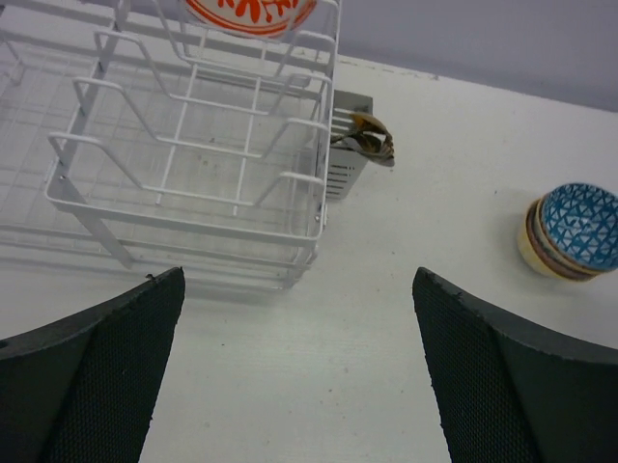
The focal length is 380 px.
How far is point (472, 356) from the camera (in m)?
0.096
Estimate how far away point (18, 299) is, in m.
0.389
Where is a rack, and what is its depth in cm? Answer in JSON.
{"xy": [187, 158], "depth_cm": 48.4}
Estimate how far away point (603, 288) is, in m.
0.539
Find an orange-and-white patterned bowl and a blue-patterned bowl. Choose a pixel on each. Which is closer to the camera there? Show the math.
Orange-and-white patterned bowl: at (266, 18), depth ≈ 29.6 cm
Blue-patterned bowl: at (580, 211), depth ≈ 50.6 cm
Compare the depths: 29.6 < 50.6
Closer to the camera: orange-and-white patterned bowl
